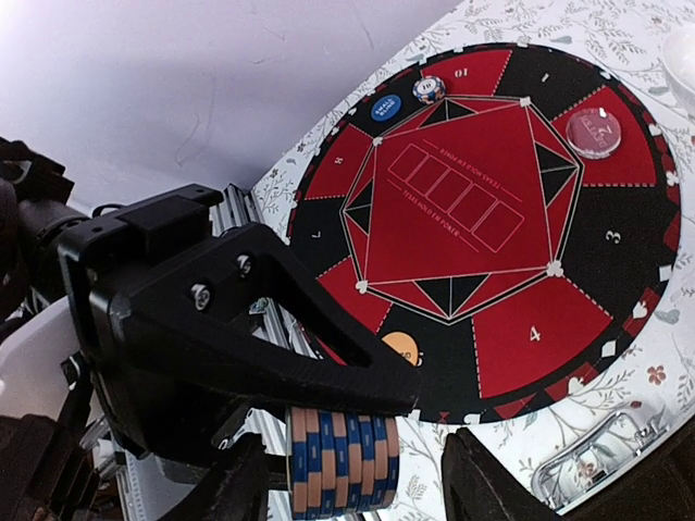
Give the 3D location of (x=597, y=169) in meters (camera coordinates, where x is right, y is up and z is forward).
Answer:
(0.244, 0.089, 0.298)

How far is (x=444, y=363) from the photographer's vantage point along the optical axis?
1.080 ft

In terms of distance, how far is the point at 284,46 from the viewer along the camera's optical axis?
0.53m

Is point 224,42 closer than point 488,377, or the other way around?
point 488,377

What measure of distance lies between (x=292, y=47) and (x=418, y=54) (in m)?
0.20

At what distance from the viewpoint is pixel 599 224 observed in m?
0.28

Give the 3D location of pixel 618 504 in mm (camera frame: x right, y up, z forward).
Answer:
(210, -190, 190)

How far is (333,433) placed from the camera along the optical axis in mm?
84

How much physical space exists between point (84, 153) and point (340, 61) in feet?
1.58

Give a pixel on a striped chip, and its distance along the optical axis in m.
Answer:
(430, 88), 0.435 m

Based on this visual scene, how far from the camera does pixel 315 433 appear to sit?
83 millimetres

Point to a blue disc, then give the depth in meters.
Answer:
(386,107), 0.496 meters

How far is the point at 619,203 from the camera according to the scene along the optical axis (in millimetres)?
276

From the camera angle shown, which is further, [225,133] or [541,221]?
[225,133]

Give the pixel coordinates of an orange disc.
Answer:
(401, 348)

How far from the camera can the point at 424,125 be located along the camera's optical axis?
445 mm

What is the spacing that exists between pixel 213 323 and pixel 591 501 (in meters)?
0.28

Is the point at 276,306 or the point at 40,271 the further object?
the point at 276,306

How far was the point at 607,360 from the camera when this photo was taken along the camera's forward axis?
0.800 ft

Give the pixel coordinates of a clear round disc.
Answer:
(595, 131)

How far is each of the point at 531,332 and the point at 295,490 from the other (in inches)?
10.83
